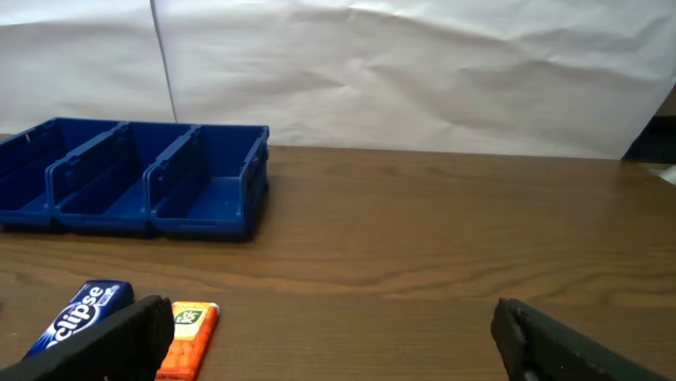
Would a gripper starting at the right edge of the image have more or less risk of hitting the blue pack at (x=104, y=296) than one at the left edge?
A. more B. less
B
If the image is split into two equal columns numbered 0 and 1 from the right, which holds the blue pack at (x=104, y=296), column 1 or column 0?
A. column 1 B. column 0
A
